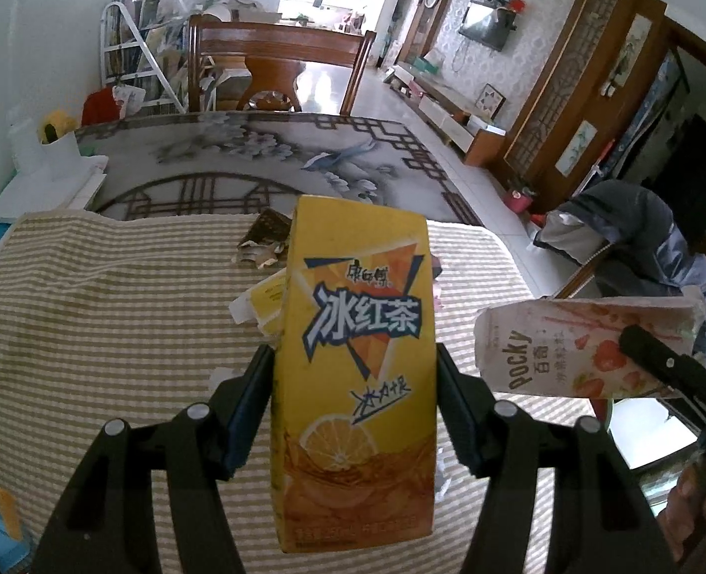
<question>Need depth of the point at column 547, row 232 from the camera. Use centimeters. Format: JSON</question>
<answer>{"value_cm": 74.7}</answer>
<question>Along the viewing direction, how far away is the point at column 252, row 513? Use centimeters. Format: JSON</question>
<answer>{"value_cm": 18.2}</answer>
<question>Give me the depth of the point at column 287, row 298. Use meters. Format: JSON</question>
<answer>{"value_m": 0.100}</answer>
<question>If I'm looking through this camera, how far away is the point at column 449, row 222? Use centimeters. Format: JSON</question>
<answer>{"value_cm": 46.5}</answer>
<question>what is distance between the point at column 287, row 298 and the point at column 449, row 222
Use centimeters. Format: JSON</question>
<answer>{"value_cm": 41.9}</answer>
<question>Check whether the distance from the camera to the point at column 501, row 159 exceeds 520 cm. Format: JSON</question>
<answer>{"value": false}</answer>
